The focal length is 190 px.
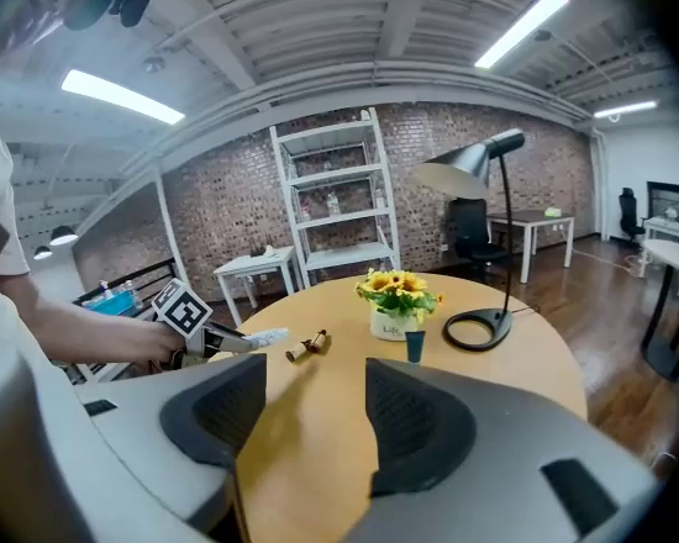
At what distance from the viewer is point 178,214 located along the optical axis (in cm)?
225.6

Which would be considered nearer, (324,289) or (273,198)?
(324,289)

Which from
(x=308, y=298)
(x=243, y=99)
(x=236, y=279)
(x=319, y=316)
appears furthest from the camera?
(x=236, y=279)

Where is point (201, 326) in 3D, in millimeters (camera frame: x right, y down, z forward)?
(-233, 97, 261)

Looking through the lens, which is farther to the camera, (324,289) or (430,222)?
(430,222)

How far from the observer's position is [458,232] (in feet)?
6.743

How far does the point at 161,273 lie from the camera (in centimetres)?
238.5

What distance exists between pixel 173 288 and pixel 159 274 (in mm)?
3573

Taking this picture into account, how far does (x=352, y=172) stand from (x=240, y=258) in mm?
1692

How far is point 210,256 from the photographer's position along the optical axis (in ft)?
8.150

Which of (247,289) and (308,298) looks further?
(247,289)

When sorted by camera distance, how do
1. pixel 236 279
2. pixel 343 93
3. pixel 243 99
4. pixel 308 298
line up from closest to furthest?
pixel 308 298 < pixel 243 99 < pixel 343 93 < pixel 236 279

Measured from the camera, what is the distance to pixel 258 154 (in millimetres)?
2056

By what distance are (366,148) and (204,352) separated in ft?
8.136

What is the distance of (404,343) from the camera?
46.0cm

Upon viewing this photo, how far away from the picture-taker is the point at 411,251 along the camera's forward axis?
246.6cm

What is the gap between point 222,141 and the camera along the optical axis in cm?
195.2

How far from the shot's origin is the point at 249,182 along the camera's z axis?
7.102 feet

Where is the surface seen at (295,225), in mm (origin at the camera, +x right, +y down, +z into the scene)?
(-415, -446, 1709)

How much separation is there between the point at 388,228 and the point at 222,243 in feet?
7.800

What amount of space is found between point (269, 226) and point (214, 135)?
1633 millimetres

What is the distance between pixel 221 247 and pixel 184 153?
164.6 cm

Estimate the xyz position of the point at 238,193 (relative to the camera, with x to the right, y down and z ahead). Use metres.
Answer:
(-1.367, -1.087, 2.205)
